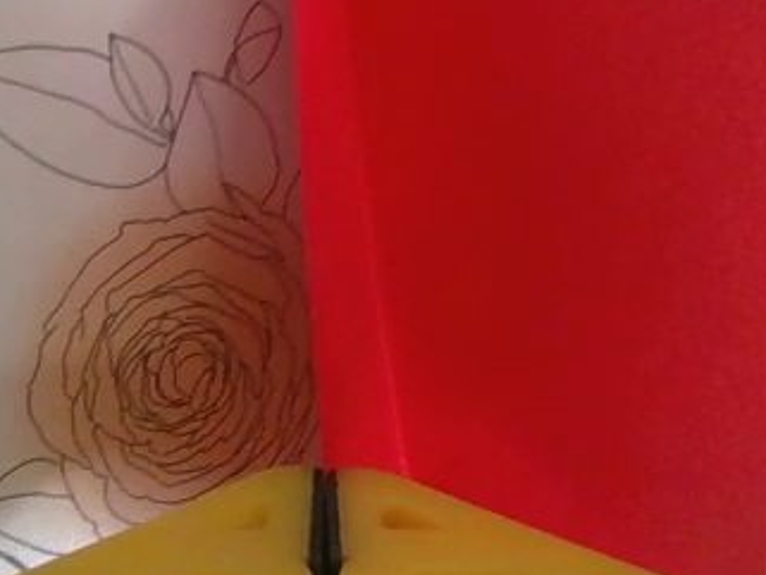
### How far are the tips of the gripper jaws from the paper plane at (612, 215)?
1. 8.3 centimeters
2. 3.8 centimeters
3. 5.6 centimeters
3

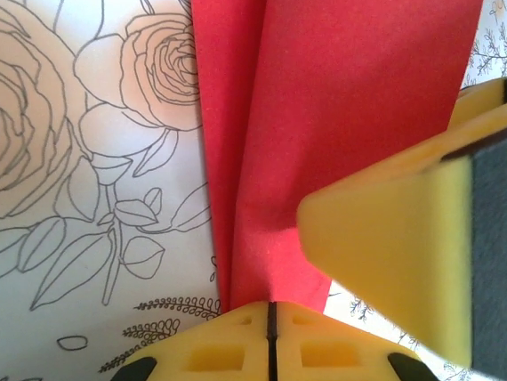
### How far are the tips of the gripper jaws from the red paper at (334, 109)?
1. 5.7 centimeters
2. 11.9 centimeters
1

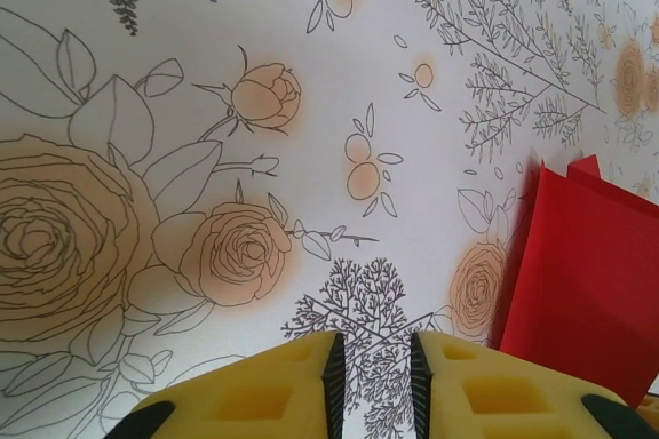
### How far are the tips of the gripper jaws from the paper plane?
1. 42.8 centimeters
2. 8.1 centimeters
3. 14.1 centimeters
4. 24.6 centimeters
3

